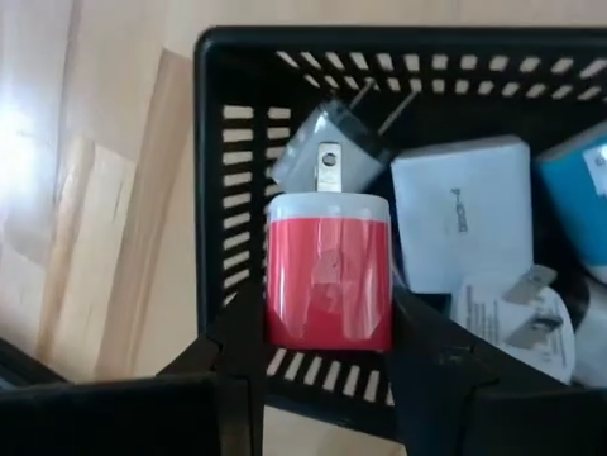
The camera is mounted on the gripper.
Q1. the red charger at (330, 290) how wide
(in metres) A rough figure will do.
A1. Approx. 0.03 m

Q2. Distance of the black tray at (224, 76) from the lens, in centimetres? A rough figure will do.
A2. Approx. 11 cm

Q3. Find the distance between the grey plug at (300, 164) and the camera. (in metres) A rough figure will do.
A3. Approx. 0.13 m

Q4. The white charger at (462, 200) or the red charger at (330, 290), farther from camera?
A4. The white charger

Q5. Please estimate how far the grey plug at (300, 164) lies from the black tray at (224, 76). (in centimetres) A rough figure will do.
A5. Approx. 3 cm

